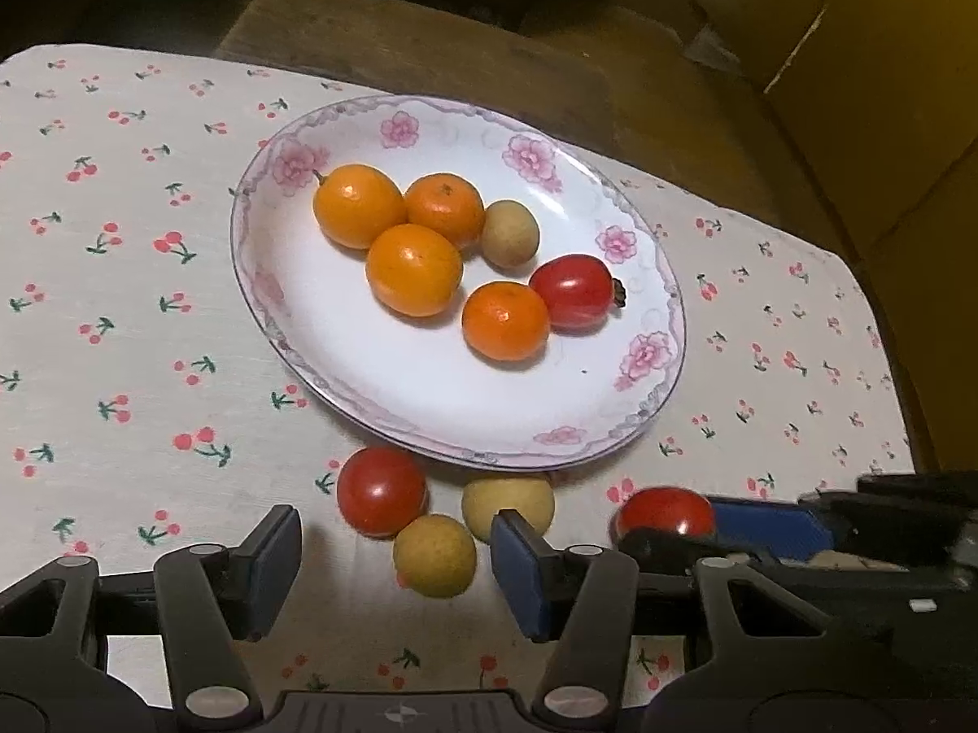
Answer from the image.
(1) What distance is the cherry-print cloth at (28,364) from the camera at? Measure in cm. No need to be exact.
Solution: 19
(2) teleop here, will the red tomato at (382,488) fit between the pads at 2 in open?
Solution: Yes
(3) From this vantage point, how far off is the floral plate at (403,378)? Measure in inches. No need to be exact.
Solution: 9
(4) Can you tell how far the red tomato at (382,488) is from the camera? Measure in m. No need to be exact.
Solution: 0.18
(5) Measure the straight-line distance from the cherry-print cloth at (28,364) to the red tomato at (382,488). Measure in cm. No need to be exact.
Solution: 13
